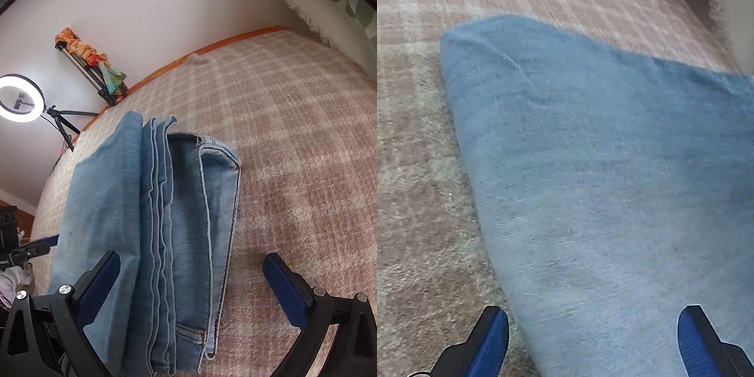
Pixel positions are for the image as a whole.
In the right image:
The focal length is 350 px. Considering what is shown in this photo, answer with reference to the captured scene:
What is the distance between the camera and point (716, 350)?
0.076 meters

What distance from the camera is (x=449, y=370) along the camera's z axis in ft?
0.232

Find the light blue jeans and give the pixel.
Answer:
[629,208]

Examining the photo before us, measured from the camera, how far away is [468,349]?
0.079m

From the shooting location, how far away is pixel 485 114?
0.531ft

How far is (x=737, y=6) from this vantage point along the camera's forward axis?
0.496m
